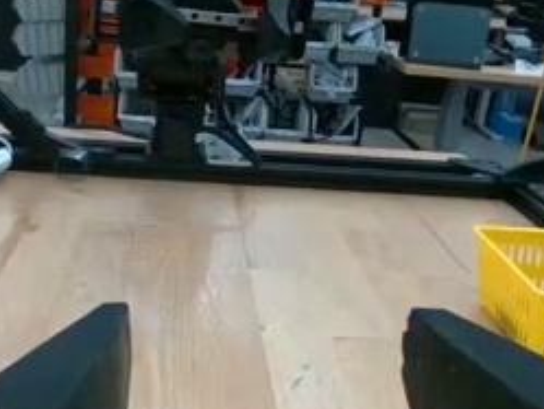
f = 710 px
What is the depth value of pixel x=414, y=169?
Approximately 821 millimetres.
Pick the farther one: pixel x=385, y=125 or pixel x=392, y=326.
Pixel x=385, y=125.
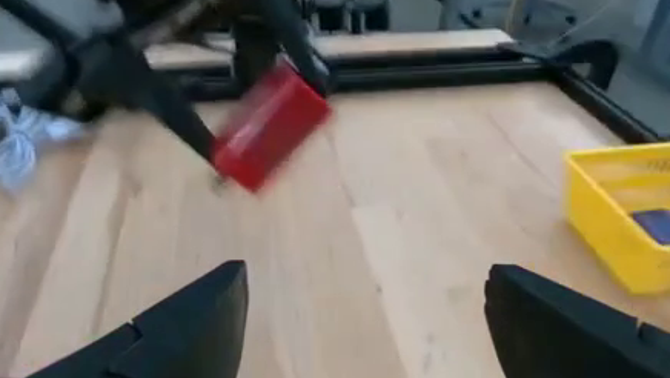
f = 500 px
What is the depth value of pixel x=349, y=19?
Approximately 2171 millimetres.
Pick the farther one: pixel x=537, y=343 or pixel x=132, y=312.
Pixel x=132, y=312.
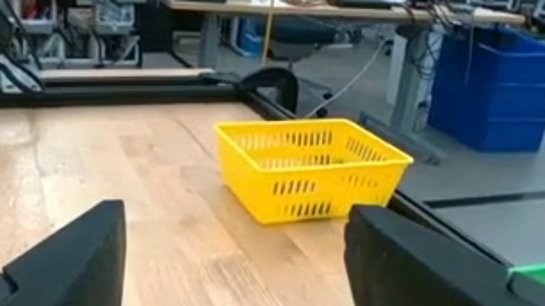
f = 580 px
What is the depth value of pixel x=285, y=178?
Approximately 478 millimetres.
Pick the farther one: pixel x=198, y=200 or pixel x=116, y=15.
Pixel x=116, y=15.
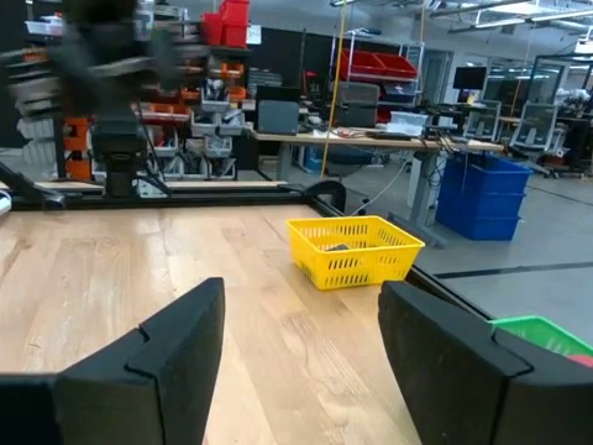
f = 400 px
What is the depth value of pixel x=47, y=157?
Approximately 2592 millimetres.
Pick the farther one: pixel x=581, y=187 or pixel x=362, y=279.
Pixel x=581, y=187.
